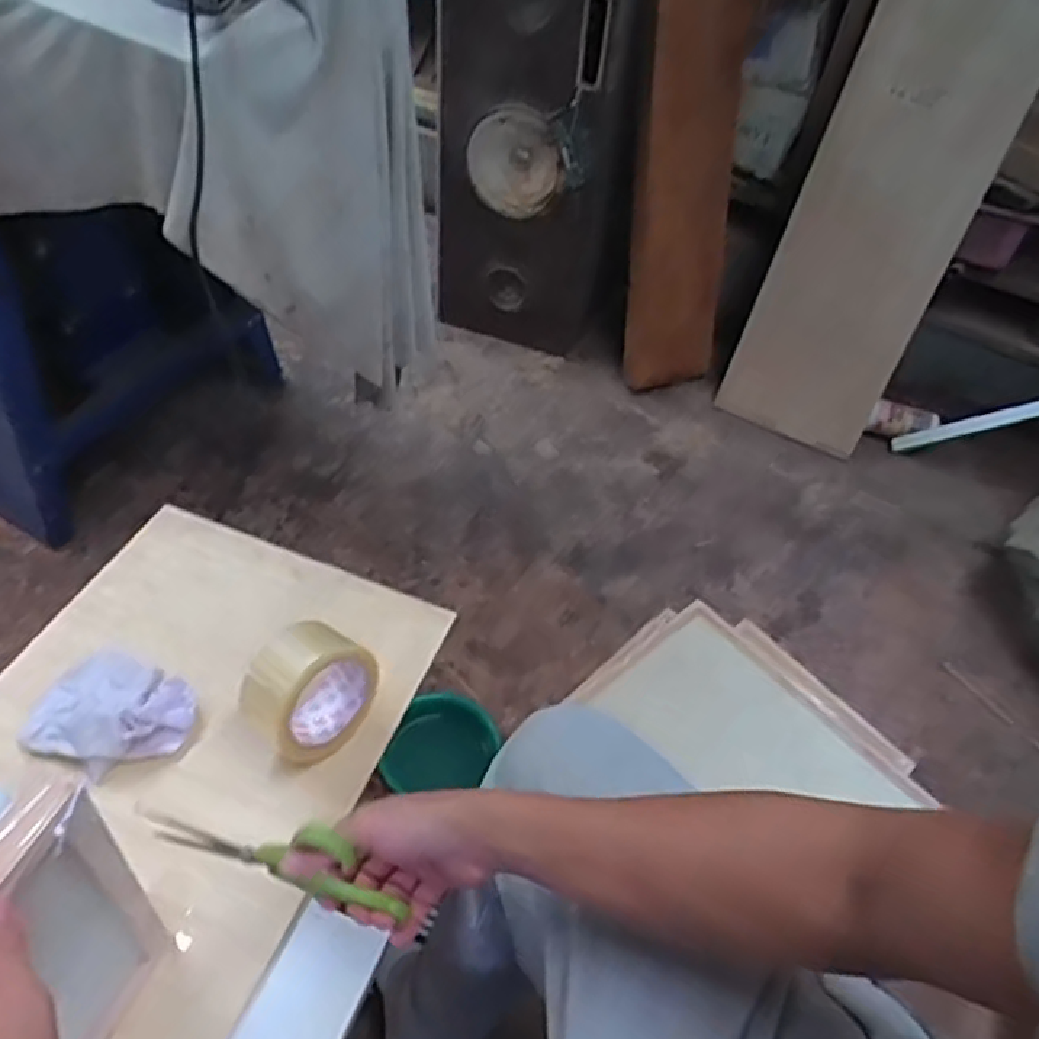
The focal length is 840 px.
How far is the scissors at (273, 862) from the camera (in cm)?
59.2
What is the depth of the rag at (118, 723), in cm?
69.4
